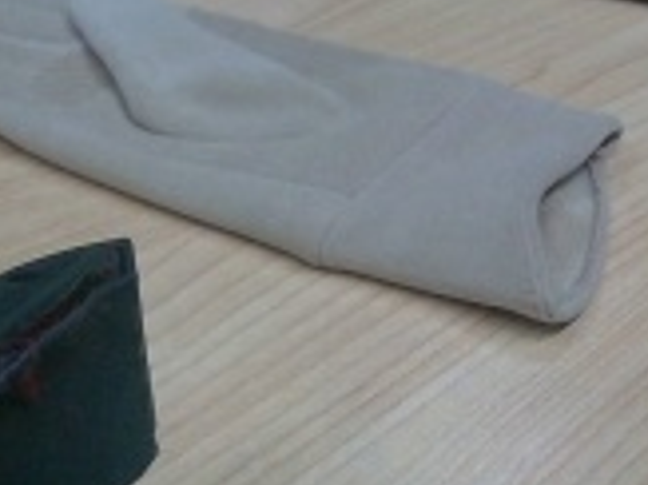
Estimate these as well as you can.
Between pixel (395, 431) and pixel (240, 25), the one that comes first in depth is pixel (395, 431).
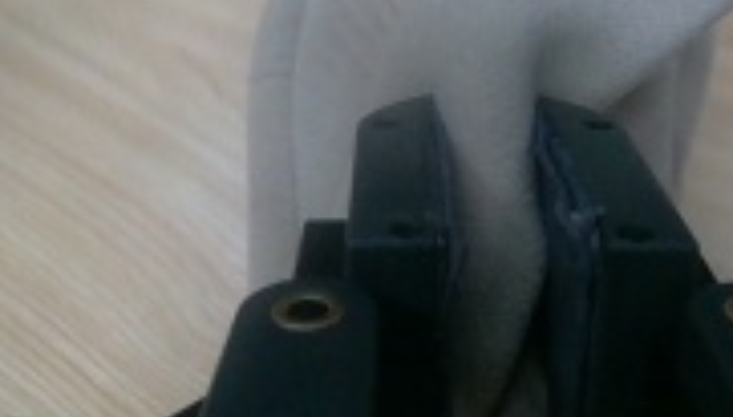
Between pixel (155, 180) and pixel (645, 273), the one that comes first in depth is pixel (645, 273).
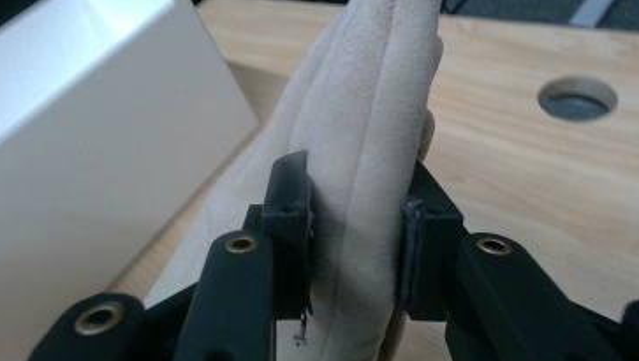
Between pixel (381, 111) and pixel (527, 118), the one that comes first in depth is pixel (381, 111).
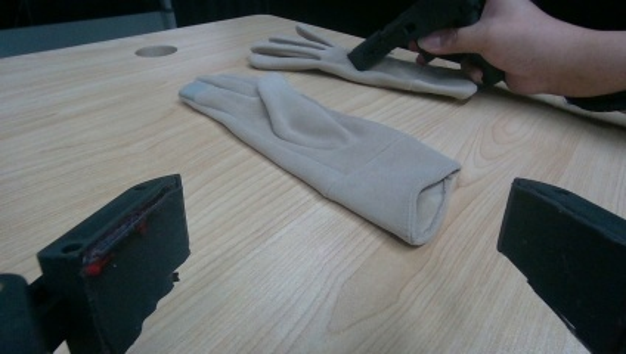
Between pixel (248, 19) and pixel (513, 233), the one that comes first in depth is pixel (513, 233).
